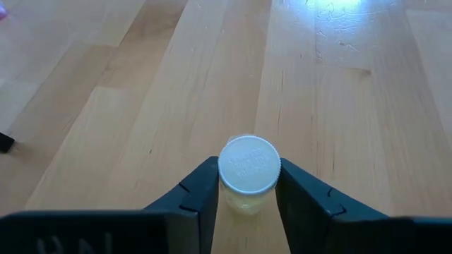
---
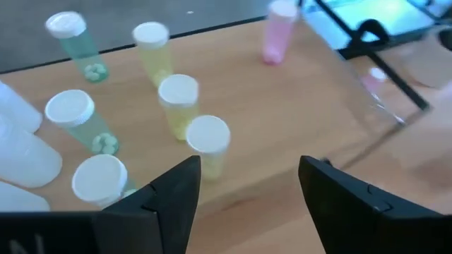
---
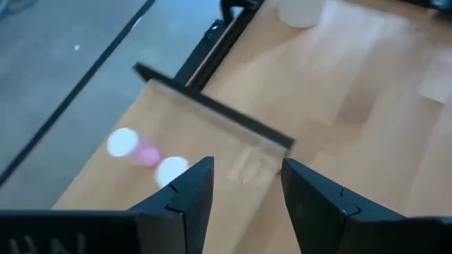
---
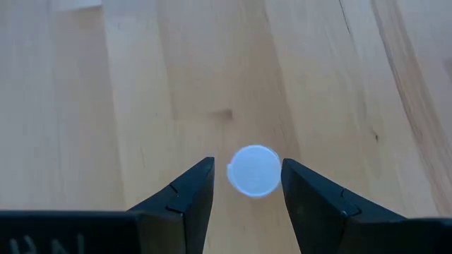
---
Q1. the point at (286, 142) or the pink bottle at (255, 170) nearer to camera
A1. the pink bottle at (255, 170)

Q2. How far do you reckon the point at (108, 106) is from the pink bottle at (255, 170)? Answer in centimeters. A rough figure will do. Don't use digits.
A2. fourteen centimetres

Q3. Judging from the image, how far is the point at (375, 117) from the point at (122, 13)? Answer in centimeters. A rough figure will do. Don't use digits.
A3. twenty-four centimetres

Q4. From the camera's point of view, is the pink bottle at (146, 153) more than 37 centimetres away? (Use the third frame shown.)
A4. nope

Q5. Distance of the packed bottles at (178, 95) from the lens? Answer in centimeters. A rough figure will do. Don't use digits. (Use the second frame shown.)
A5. sixteen centimetres

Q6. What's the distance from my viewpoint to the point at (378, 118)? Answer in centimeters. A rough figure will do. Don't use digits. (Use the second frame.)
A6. twenty-three centimetres

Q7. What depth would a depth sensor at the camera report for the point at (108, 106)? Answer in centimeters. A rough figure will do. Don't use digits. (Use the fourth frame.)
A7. nineteen centimetres

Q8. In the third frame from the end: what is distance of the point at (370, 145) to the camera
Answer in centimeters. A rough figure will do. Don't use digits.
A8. twenty-two centimetres

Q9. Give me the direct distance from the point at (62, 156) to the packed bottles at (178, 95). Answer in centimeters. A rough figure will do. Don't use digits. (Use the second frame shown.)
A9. twelve centimetres

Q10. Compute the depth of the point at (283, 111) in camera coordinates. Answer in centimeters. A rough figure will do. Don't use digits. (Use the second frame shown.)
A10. twenty-three centimetres

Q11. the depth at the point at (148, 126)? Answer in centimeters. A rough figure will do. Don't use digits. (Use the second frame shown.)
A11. twenty-one centimetres

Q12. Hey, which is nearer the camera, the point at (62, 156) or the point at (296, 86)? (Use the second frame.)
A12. the point at (62, 156)

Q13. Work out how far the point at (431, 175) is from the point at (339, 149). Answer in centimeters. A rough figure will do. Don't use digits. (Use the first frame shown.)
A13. six centimetres

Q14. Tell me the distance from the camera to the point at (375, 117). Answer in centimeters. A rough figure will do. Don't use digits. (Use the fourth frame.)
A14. nineteen centimetres

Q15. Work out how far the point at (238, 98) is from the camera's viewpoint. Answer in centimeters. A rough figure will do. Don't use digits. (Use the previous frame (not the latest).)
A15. forty-four centimetres

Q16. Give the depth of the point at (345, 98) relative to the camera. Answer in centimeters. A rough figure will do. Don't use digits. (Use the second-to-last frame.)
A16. forty centimetres

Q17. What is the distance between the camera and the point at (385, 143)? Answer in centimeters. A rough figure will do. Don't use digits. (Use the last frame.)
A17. nineteen centimetres

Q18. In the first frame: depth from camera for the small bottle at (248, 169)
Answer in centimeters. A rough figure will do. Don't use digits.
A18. nine centimetres

